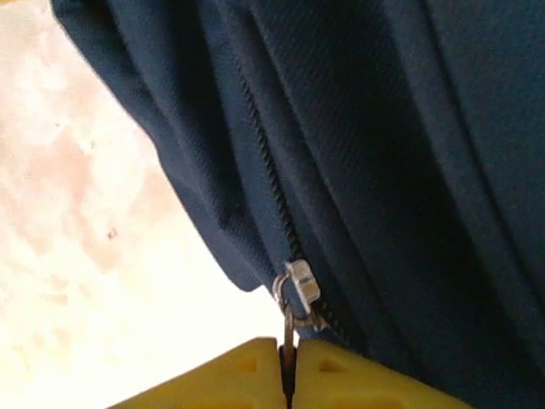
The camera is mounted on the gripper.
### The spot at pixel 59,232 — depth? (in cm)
22.6 cm

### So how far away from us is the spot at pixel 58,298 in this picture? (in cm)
23.2 cm

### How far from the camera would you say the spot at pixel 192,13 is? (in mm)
115 mm

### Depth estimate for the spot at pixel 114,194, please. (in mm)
211 mm

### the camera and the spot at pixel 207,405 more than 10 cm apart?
Nope

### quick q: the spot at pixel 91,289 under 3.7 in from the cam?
Nope

